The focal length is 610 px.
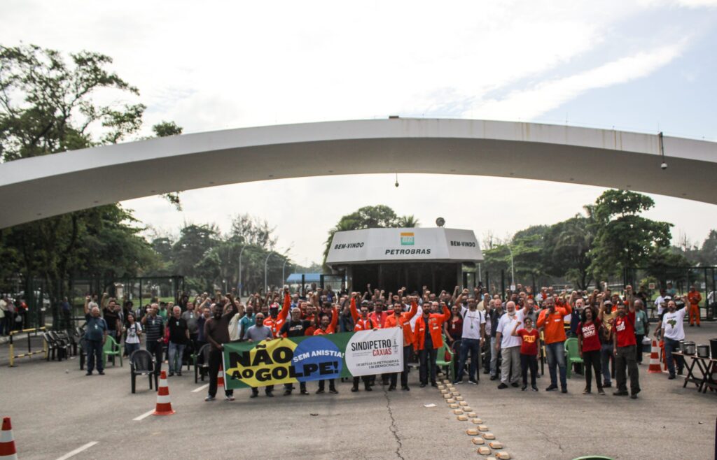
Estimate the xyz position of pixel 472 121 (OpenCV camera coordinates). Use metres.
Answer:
(4.19, -3.98, 22.41)

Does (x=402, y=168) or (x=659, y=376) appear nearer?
(x=659, y=376)

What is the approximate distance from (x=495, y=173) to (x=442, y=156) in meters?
3.50

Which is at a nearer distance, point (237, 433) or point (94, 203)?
point (237, 433)

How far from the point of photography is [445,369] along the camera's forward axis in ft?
46.1

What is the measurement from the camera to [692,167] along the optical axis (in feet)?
76.7

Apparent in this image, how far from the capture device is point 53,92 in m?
28.2

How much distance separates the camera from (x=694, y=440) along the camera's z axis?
7512 millimetres

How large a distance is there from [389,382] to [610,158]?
15195 millimetres

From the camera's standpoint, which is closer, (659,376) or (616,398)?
(616,398)

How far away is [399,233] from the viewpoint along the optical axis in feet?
86.7

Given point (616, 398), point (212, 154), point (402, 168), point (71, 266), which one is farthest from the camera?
point (71, 266)

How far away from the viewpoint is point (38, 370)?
53.2 feet

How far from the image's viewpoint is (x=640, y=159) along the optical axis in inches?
911

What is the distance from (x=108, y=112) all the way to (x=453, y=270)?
60.4ft

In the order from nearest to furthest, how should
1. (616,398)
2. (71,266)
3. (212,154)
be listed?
(616,398) < (212,154) < (71,266)

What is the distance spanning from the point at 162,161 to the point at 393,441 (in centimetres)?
1756

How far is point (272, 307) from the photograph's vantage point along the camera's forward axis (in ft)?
51.3

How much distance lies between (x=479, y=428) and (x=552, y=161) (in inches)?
729

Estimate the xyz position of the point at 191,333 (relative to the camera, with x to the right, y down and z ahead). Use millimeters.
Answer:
(-4174, 2581, 15305)

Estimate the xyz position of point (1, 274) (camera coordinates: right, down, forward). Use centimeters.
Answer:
(-1818, 226, 3114)

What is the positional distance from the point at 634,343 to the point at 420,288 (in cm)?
1620

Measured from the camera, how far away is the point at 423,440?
7594 mm
